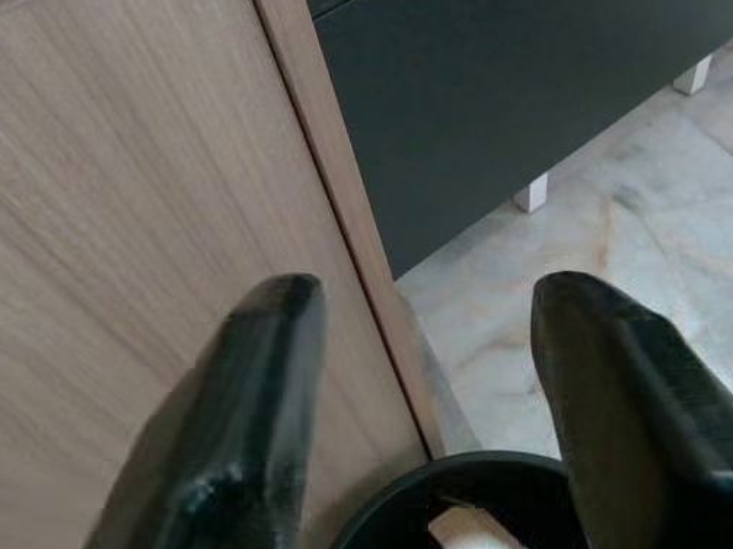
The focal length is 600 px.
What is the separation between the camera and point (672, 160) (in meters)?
0.983

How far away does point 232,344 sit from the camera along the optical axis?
0.072m

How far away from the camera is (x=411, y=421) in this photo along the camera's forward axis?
487mm

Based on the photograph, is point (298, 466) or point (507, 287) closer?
point (298, 466)

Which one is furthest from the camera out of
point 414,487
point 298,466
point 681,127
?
point 681,127

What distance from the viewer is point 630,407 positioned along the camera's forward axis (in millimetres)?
64

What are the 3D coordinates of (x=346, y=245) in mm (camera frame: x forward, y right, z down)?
(300, -10, -15)

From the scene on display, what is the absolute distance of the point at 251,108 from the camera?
0.216 m

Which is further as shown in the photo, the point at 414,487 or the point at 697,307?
the point at 697,307

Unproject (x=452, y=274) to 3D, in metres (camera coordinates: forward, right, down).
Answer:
(0.942, 0.137, -0.001)

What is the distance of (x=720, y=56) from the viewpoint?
1111 mm

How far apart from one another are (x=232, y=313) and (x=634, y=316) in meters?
0.053

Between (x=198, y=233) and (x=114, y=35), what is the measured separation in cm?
8.5

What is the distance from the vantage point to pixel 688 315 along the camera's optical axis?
816 millimetres

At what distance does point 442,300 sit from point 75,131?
0.767 meters

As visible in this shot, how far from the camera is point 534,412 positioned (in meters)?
0.787

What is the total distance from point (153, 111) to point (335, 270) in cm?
13.4

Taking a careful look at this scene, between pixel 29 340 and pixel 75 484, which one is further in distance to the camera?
pixel 75 484

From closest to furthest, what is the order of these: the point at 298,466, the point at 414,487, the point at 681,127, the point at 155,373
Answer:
the point at 298,466
the point at 155,373
the point at 414,487
the point at 681,127

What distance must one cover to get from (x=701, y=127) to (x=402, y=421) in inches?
34.20

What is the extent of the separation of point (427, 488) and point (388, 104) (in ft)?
1.037

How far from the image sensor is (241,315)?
7.9cm

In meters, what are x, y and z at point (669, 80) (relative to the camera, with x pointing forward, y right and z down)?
(0.752, 0.400, -0.256)
